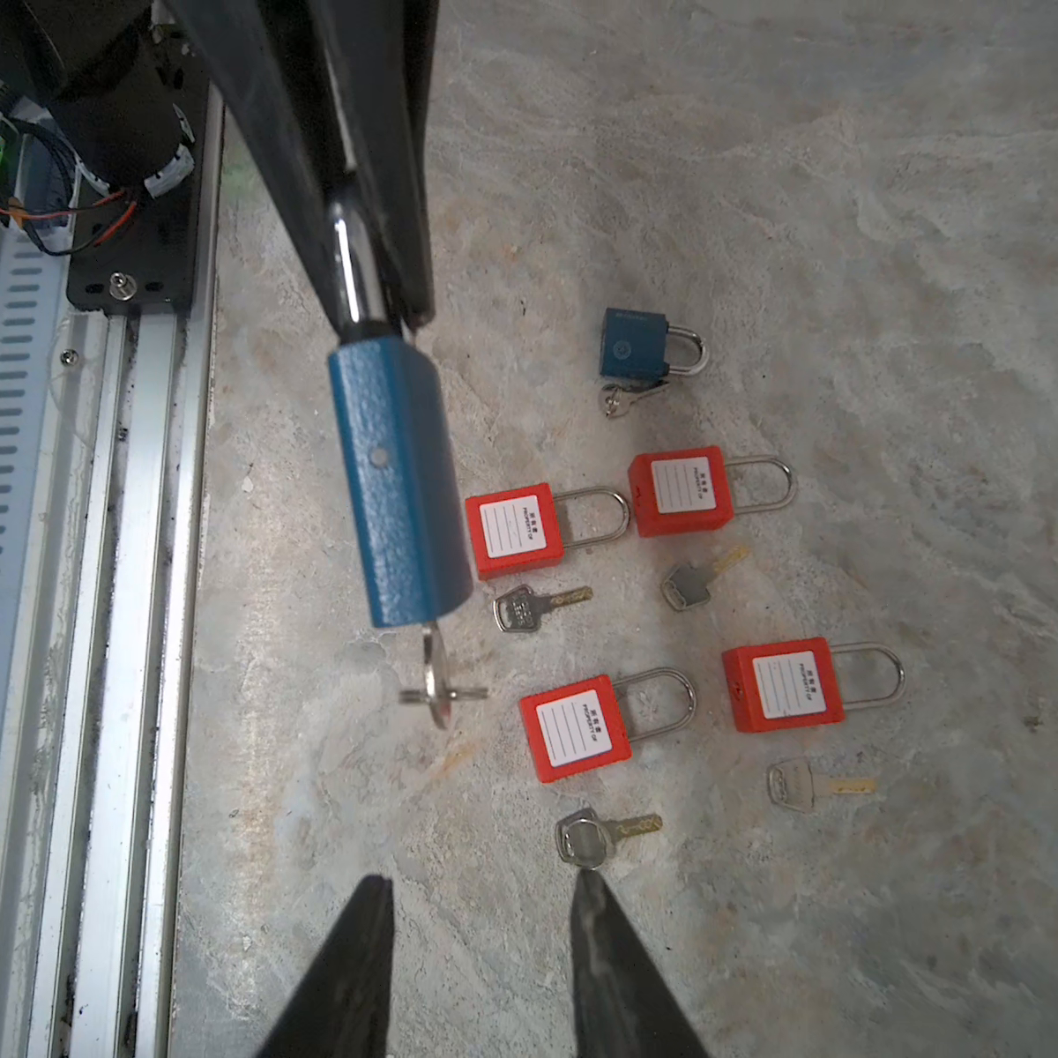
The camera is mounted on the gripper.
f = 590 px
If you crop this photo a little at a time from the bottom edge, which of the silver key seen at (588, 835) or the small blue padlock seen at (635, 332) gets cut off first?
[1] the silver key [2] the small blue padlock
1
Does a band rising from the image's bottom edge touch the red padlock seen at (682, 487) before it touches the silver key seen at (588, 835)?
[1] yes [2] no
2
